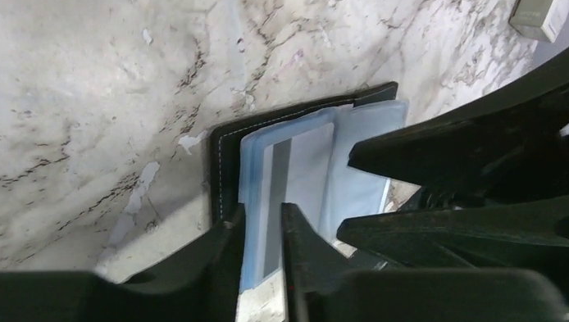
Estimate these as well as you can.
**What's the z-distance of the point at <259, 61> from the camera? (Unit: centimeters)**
15.6 centimeters

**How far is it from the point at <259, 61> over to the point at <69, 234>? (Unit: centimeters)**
10.0 centimeters

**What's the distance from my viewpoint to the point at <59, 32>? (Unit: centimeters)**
9.8 centimeters

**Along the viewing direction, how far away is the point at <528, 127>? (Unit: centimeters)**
14.7 centimeters

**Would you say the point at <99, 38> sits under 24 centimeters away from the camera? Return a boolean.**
true

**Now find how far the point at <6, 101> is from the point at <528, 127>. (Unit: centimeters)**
18.4 centimeters

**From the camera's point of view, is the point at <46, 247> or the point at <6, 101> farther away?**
the point at <46, 247>

